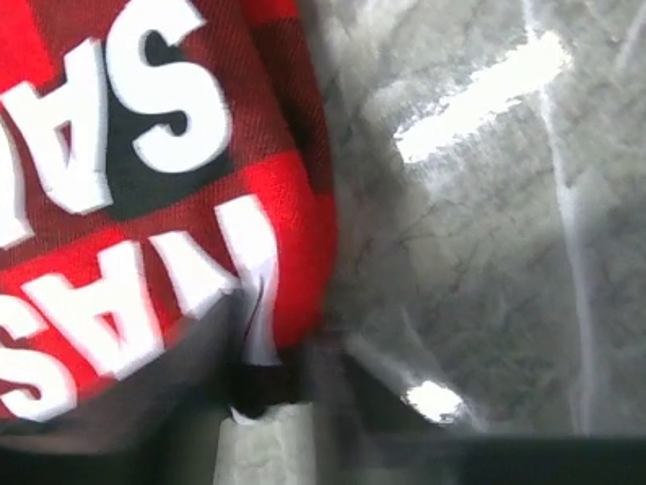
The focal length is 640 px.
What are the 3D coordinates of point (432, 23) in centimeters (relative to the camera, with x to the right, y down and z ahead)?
(2.2, -4.4, 12.9)

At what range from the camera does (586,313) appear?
0.126 m

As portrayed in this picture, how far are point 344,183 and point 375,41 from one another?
0.032m

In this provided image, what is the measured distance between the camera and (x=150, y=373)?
3.72 inches

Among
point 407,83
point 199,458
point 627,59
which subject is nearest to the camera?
point 199,458

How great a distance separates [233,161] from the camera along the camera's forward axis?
0.126 m

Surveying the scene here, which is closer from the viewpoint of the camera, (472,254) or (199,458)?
(199,458)

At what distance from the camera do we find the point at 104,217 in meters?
0.143

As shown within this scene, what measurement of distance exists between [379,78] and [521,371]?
0.069m

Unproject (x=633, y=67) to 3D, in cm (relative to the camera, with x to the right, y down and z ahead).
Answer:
(5.4, -3.1, 11.2)

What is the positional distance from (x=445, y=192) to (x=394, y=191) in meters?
0.012

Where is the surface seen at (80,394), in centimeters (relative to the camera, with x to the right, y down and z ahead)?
(-6.2, 3.9, 15.9)

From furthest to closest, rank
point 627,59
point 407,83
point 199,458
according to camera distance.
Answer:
point 407,83
point 627,59
point 199,458

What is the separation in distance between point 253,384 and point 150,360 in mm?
32

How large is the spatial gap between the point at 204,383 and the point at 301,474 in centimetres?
9.1

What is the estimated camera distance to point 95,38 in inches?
5.30

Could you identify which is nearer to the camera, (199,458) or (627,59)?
(199,458)

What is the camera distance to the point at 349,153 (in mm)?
145

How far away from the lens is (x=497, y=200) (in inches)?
5.11

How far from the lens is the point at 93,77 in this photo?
13.7cm

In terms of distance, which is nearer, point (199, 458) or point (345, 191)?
point (199, 458)

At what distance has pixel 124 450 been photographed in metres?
0.061
